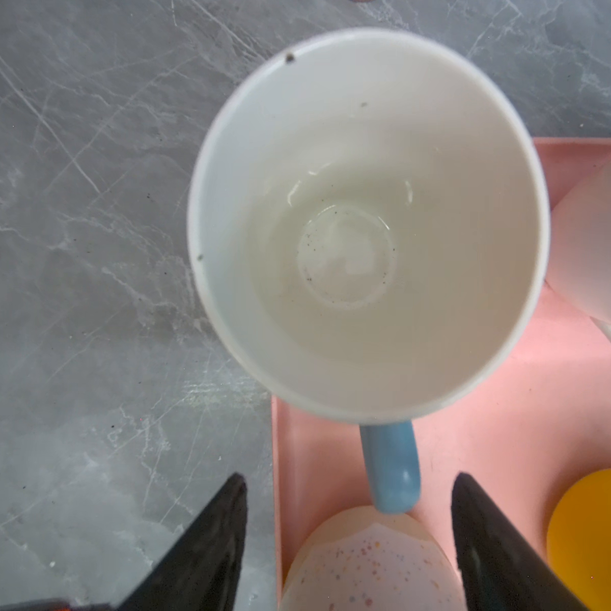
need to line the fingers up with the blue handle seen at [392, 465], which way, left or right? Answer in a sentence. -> From the hand's current position, the blue handle seen at [392, 465] is to the right.
